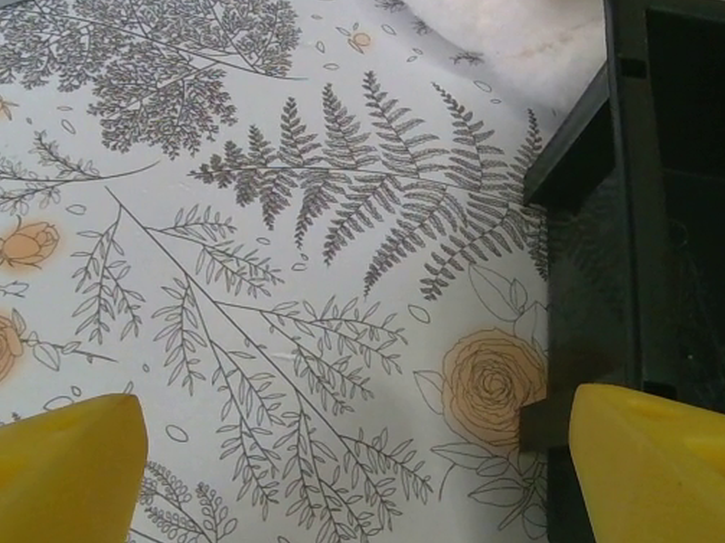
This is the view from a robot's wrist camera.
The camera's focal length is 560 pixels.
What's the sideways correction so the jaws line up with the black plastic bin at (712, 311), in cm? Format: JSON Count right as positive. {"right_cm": 13.3}
